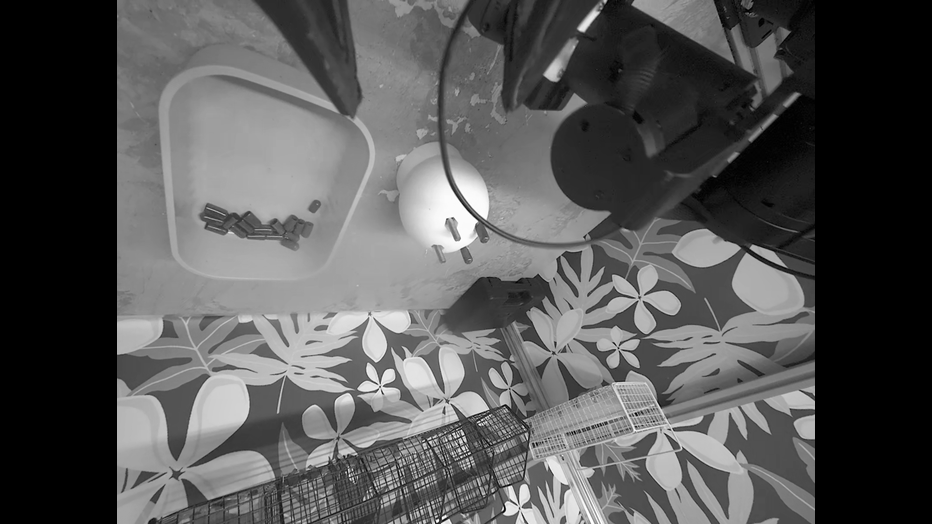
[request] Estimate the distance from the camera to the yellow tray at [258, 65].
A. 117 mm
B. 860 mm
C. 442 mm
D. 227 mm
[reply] D
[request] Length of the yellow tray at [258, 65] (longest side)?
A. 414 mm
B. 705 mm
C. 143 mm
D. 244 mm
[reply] D
